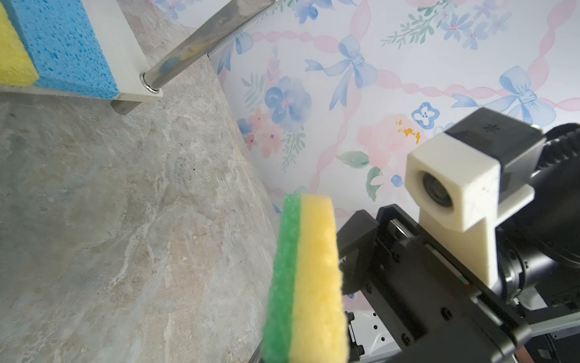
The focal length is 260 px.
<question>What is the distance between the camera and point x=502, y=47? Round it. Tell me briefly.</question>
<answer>I'd say 61 centimeters.</answer>
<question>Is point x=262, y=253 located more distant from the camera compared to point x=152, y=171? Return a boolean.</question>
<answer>true</answer>
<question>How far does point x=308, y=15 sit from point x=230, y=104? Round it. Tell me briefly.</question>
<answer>Around 34 centimeters.</answer>
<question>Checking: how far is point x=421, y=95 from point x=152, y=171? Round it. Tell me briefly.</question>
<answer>That's roughly 64 centimeters.</answer>
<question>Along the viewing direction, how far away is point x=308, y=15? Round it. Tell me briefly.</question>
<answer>Roughly 76 centimeters.</answer>
